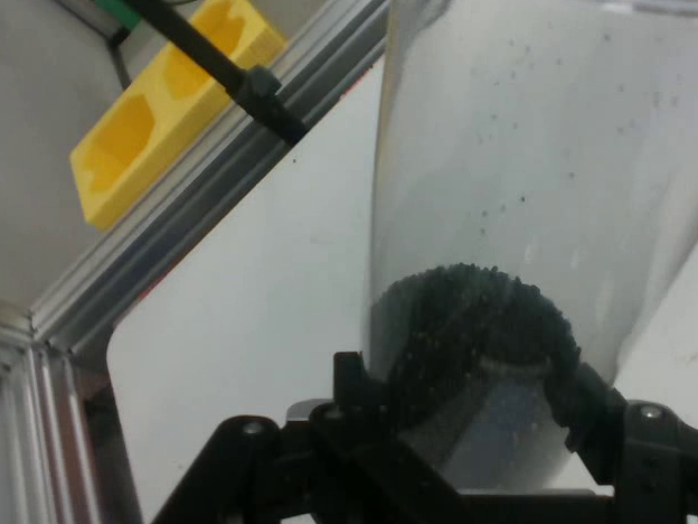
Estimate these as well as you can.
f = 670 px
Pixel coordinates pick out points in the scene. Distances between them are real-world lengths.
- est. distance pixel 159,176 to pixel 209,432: 375mm
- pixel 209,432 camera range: 506mm
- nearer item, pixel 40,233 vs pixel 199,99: Pixel 199,99
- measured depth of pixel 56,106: 1594mm
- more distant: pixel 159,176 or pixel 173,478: Pixel 159,176
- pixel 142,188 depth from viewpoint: 786mm
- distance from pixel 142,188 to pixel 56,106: 963mm
